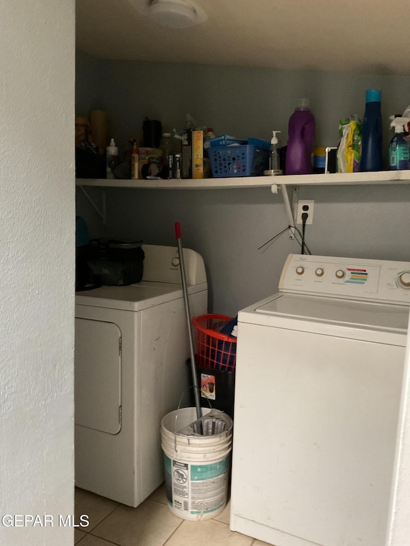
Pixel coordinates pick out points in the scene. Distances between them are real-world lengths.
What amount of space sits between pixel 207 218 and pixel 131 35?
3.12 feet

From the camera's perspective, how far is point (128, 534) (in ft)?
5.86

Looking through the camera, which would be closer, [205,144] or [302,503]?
[302,503]

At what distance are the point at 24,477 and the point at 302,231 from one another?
5.35ft

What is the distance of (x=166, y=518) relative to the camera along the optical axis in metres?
1.88

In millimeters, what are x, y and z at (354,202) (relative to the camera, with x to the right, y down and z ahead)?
(703, -331, 2080)

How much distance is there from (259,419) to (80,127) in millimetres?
1772

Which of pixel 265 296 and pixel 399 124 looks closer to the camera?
pixel 399 124

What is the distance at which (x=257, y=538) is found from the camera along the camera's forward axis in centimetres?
176

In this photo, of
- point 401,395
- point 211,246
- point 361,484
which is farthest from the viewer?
point 211,246

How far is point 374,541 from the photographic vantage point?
1.53 meters

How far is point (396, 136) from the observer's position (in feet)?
5.75

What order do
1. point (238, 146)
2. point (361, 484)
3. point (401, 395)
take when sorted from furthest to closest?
point (238, 146) → point (361, 484) → point (401, 395)

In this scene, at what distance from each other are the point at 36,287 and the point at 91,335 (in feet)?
2.94

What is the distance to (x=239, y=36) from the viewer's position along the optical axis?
5.78 ft

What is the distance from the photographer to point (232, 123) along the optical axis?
2330mm

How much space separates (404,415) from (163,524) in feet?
4.86

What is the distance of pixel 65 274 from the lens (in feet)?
3.75

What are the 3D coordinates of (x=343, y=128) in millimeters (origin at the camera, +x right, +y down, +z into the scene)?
(592, -618, 1889)

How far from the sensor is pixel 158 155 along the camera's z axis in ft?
7.70

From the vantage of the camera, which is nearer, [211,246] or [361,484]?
[361,484]

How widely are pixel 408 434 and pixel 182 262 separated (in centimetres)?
151

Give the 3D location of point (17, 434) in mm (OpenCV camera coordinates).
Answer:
(-434, 375, 1025)
